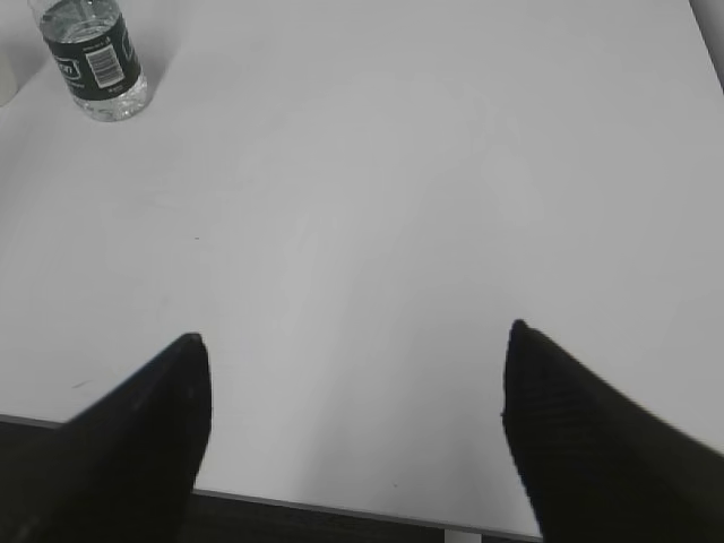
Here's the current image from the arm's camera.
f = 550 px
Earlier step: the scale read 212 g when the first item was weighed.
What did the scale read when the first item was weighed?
The scale read 212 g.
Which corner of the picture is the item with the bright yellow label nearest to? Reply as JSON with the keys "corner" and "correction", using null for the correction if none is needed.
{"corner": "top left", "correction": "The label is dark, not bright yellow."}
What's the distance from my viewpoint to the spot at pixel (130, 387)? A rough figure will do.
9 centimeters
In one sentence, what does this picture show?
It shows a nearly empty white table with a clear, dark-labelled bottle in the top left, seen from above between two dark gripper fingers.
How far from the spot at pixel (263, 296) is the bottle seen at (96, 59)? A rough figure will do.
22 centimeters
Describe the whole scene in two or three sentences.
A mostly bare white tabletop fills the view, with a clear plastic bottle with a dark label near the top left corner and part of a pale object at the left edge. Two dark gripper fingers reach in from the bottom of the picture. A few small dark marks are visible on the table's surface.
